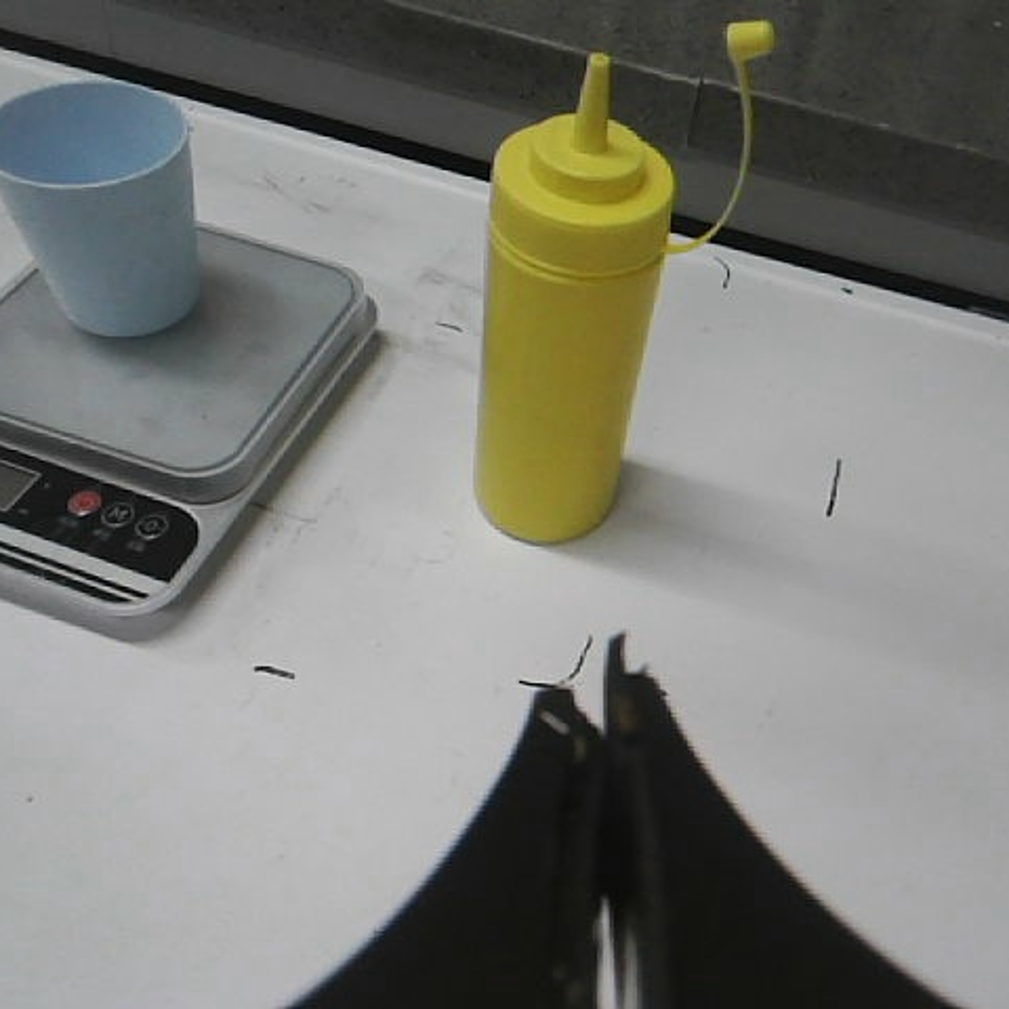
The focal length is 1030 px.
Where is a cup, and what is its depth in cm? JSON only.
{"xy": [89, 156], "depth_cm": 43.3}
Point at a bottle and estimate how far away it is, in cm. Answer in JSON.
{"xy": [583, 190], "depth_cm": 32.8}
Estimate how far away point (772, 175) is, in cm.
56.8
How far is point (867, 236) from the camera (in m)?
0.586
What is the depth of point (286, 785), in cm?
36.7
